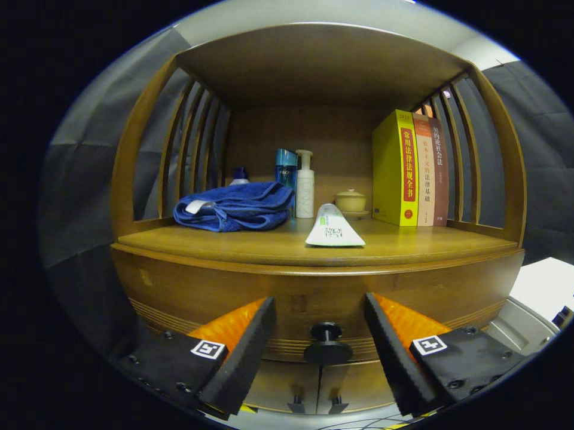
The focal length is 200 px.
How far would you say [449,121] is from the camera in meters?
0.26

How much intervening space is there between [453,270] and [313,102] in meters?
0.55

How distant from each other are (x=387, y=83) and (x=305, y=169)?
326 millimetres

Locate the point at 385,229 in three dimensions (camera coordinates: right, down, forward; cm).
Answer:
(15.9, 2.5, 28.8)

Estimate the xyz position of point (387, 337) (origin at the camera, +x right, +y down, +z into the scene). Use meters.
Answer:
(0.050, 0.074, 0.073)

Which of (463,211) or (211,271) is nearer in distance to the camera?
(211,271)

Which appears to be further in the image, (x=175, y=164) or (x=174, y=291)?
(x=175, y=164)

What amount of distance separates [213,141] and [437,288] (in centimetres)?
54.3

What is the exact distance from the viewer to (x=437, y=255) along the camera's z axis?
0.448 ft

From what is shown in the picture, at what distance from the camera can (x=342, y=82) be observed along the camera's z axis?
0.35 metres

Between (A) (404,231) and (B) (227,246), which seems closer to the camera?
(B) (227,246)

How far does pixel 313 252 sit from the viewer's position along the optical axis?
0.17 metres

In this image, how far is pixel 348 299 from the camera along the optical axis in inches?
5.44

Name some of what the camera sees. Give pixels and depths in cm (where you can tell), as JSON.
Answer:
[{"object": "countertop", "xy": [439, 242], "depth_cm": 17.9}, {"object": "flattened white tube", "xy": [334, 230], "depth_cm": 20.5}, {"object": "white pump bottle", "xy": [305, 185], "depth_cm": 45.0}, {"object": "small lidded cream ceramic jar", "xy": [351, 202], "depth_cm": 40.5}, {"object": "drawer knob", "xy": [325, 343]}, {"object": "blue bottle", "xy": [286, 167], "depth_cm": 43.0}]

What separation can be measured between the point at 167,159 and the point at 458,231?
52.6cm

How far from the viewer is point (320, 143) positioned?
0.49 m

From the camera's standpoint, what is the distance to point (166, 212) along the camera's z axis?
306 millimetres

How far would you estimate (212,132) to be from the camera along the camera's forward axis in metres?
0.43
